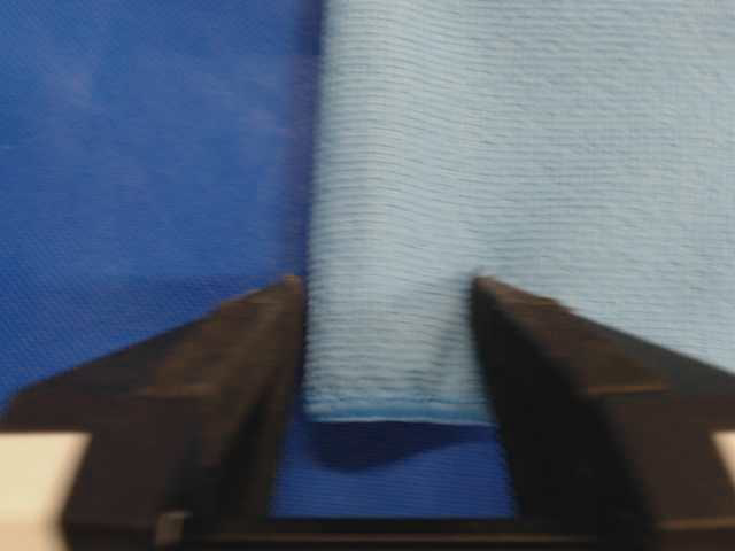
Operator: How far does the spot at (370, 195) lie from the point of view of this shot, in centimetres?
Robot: 16.3 centimetres
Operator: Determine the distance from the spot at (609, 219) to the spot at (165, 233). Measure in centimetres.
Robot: 9.6 centimetres
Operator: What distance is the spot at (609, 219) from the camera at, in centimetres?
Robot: 15.4 centimetres
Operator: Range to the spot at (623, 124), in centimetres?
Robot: 15.8 centimetres
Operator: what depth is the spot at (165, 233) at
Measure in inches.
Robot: 6.4 inches
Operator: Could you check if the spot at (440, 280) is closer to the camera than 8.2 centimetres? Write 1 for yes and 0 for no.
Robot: 0
